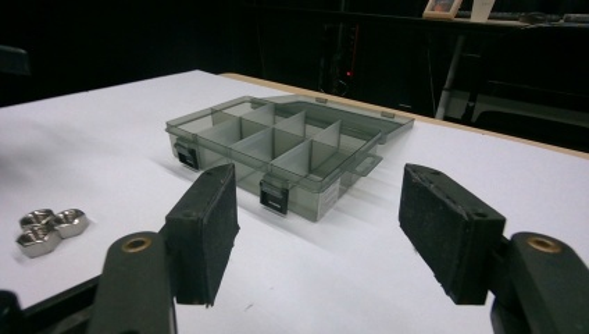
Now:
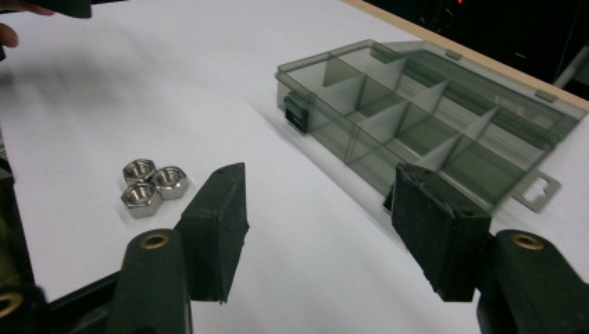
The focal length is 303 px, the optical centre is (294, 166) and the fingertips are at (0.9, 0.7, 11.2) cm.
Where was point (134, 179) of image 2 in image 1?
[31, 225]
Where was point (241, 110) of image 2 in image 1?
[140, 164]
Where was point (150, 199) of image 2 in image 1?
[47, 237]
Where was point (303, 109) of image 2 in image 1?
[189, 148]
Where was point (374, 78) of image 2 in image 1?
[247, 118]
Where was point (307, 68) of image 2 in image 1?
[195, 122]
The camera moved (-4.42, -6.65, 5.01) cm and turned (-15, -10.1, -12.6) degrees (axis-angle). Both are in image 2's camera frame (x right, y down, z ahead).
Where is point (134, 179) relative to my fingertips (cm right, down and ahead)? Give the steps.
In image 1: (31, 225)
Lens distortion: small
Corrected for the turn = (31, 225) rotated by (15, 10.1, 12.6) degrees = (114, 97)
Parallax in y = 97 − 179 = -82 px
Pixels from centre = 97 − 166 = -69 px
Depth = (focal length × move down − pixels from centre × move ahead) / parallax = (303 × (-6.65) − (-69) × 5.01) / (-82) = (-2014.95 − (-345.69)) / (-82) = -1669.26 / (-82) = 20.4 cm
Right of the camera = (x − centre x) × depth / focal length = (134 − 294) × 20.4 / 303 = -10.8 cm
Down from the camera = (y − centre y) × depth / focal length = (179 − 166) × 20.4 / 303 = 0.9 cm
From the fingertips = (right, down, depth) − fingertips = (-10.8, 0.9, 20.4) − (0.9, 0.7, 11.2) = (-11.7, 0.2, 9.2) cm
Would closing now pinch that exact spot? no
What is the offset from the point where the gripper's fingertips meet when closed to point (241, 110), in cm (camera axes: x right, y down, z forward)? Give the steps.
In image 1: (140, 164)
Lens distortion: small
Corrected for the turn = (140, 164) rotated by (15, 10.1, 12.6) degrees = (209, 58)
Parallax in y = 58 − 110 = -52 px
Pixels from centre = 58 − 166 = -108 px
Depth = (focal length × move down − pixels from centre × move ahead) / parallax = (303 × (-6.65) − (-108) × 5.01) / (-52) = (-2014.95 − (-541.08)) / (-52) = -1473.87 / (-52) = 28.3 cm
Right of the camera = (x − centre x) × depth / focal length = (241 − 294) × 28.3 / 303 = -5.0 cm
Down from the camera = (y − centre y) × depth / focal length = (110 − 166) × 28.3 / 303 = -5.2 cm
From the fingertips = (right, down, depth) − fingertips = (-5.0, -5.2, 28.3) − (0.9, 0.7, 11.2) = (-5.9, -5.9, 17.1) cm
Would closing now pinch that exact spot? no
